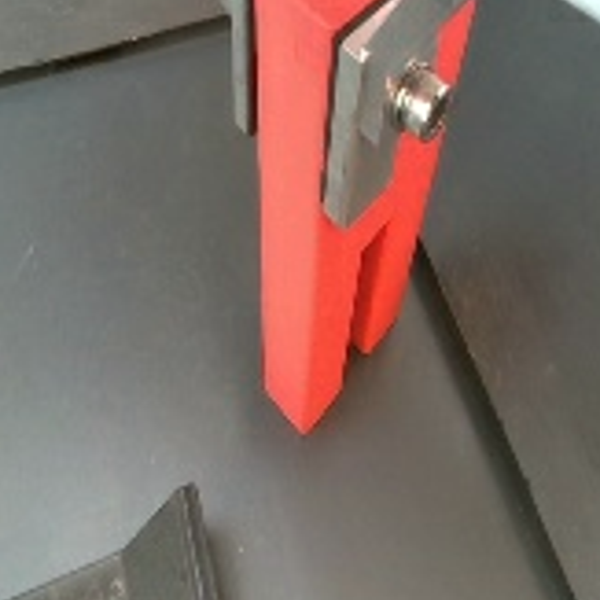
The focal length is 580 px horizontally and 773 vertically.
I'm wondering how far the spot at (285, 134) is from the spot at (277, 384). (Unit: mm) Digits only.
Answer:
102
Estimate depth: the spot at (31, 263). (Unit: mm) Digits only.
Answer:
262
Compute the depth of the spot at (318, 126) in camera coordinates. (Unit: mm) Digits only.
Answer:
134
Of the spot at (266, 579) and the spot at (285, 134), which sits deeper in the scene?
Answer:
spot at (266, 579)
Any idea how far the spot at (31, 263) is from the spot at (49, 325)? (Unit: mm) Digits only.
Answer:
29
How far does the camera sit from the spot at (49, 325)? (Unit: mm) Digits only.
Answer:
250
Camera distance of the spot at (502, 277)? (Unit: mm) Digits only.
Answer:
239
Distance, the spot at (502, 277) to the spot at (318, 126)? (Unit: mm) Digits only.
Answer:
133
